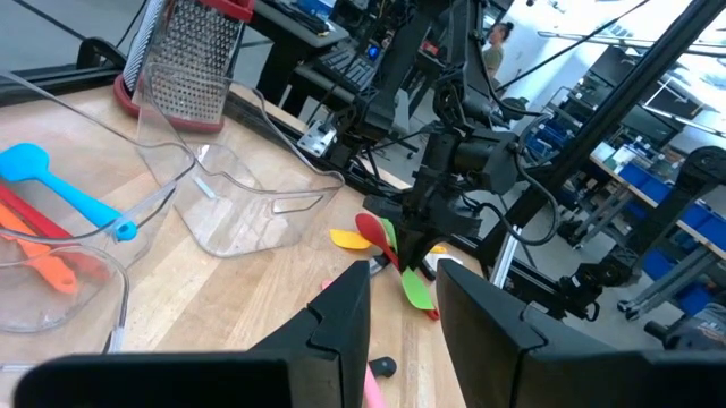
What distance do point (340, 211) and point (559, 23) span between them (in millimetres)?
4762

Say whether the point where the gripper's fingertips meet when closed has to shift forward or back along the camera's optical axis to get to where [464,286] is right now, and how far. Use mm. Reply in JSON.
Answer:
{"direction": "back", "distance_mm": 24}

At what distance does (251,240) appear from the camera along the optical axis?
1.370ft

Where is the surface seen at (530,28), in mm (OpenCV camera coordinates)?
(1945, -2121, 4312)

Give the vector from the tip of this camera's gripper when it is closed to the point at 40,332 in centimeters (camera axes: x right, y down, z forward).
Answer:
(-24.5, 7.1, 15.3)

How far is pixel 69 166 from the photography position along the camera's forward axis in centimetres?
39.7

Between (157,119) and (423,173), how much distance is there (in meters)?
0.339

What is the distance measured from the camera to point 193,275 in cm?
37.0

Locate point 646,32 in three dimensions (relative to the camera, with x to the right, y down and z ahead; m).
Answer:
(3.014, -1.891, 3.909)

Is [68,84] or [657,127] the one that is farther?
[657,127]

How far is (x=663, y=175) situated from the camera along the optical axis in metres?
4.254

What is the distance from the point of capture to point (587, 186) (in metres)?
5.251

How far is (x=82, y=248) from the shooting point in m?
0.216

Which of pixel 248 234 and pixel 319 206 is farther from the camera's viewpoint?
pixel 319 206

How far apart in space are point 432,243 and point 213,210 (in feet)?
0.979

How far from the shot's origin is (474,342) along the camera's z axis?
0.254ft

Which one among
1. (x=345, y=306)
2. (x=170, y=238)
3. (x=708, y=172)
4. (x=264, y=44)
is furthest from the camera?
(x=264, y=44)

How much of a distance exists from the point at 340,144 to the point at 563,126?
198.13 inches

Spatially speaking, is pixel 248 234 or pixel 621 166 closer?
pixel 248 234

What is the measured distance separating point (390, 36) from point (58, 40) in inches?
109.08

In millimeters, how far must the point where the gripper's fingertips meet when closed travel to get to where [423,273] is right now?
508

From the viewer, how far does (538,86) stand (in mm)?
4830

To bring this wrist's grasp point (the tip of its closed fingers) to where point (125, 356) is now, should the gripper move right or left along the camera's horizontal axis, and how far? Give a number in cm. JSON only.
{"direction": "left", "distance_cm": 3.4}

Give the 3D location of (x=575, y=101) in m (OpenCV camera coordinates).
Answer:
(2.714, -1.378, 4.717)

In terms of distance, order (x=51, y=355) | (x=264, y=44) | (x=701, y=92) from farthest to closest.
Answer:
1. (x=701, y=92)
2. (x=264, y=44)
3. (x=51, y=355)

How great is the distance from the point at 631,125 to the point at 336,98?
5.595 metres

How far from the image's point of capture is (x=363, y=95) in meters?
0.672
